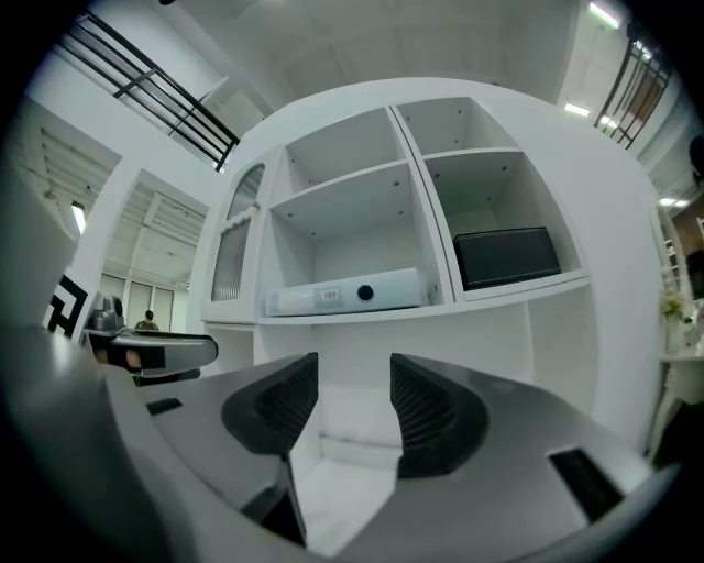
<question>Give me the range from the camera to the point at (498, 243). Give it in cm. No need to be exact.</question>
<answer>Approximately 23 centimetres.</answer>
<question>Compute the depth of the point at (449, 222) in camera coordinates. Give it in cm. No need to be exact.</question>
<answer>50 centimetres or so.</answer>
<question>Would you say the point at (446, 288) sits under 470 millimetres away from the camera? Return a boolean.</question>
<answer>true</answer>
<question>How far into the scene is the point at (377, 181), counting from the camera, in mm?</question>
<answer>Maybe 379 millimetres.</answer>
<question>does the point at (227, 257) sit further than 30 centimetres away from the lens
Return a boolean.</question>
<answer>true</answer>
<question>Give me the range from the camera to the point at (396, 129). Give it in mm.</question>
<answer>Depth: 362 millimetres.</answer>
